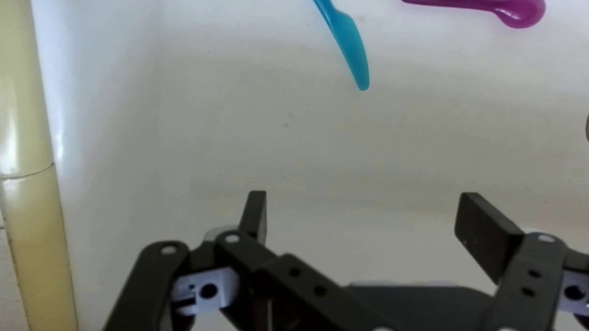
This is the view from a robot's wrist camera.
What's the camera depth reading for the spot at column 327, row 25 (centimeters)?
33.1

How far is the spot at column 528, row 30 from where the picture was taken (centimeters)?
36.0

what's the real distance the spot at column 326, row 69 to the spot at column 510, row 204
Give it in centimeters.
31.1

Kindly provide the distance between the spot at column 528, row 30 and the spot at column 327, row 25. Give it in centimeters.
20.7

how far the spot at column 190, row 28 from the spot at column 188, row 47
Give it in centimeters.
1.7

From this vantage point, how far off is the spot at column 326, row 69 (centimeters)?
35.1

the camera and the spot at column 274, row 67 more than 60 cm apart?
nope

